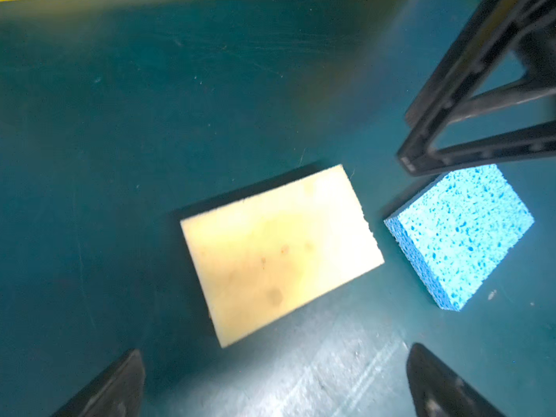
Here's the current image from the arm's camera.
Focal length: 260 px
- width of the blue sponge, in centimeters?
- about 7.9 cm
- Please report the distance between the lens and the blue sponge. I need it in centimeters.
- about 20.4 cm
